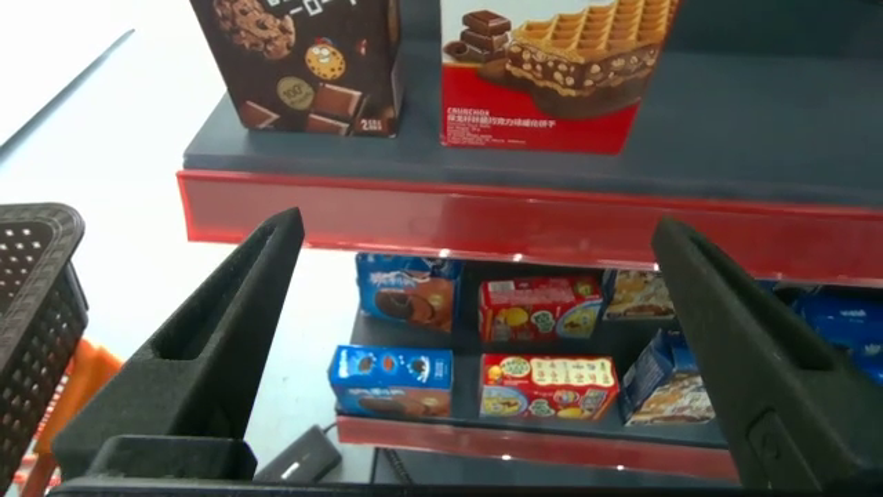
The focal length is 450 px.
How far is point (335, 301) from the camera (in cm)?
132.3
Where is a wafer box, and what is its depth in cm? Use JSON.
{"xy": [544, 69], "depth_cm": 21.1}
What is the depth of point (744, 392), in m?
0.088
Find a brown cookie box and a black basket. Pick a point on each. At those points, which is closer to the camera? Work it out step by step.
Brown cookie box: pixel (298, 62), depth: about 22.8 cm
Black basket: pixel (33, 318), depth: about 25.8 cm
Compare the depths: 22.8 < 25.8
Closer to the camera: brown cookie box
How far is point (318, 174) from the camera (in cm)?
24.6
